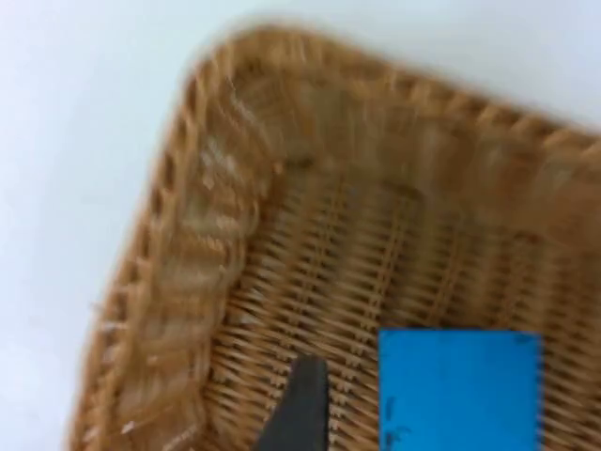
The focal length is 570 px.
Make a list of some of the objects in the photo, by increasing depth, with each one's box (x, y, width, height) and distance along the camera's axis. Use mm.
- blue square block: [379, 330, 161, 121]; 194 mm
- brown wicker basket: [70, 28, 531, 423]; 262 mm

